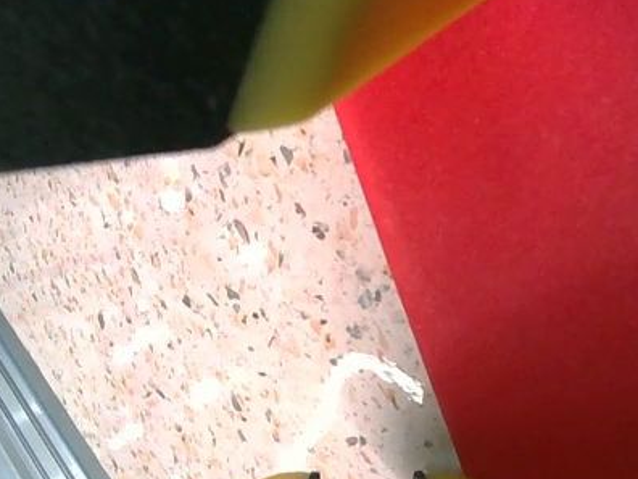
From the camera, how far is the spot at pixel (534, 226) in m? About 0.068 m from the camera.
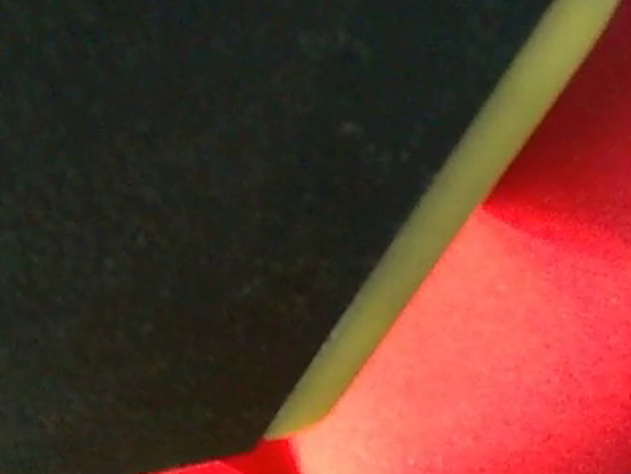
From the camera, how far is the spot at pixel (617, 51) in m? About 0.074 m from the camera.
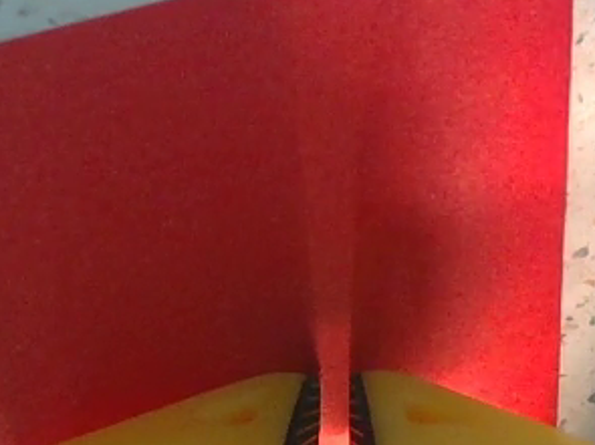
From the camera, how far is the spot at pixel (241, 97) in m? About 0.070 m from the camera.
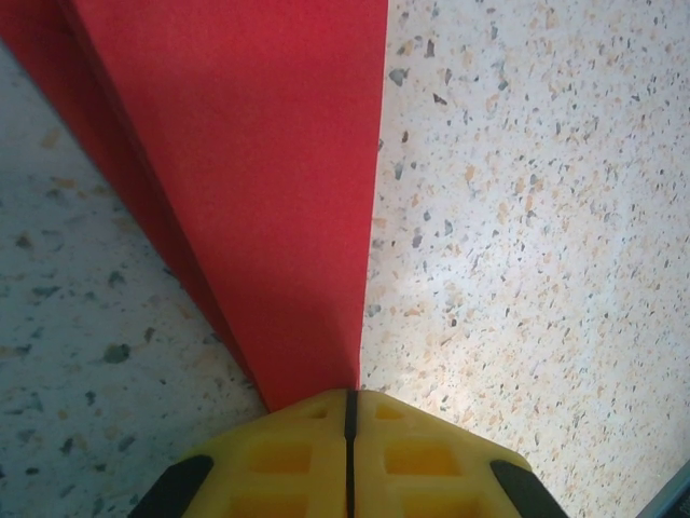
From the camera, how far is the spot at pixel (479, 241) in m? About 0.107 m from the camera.
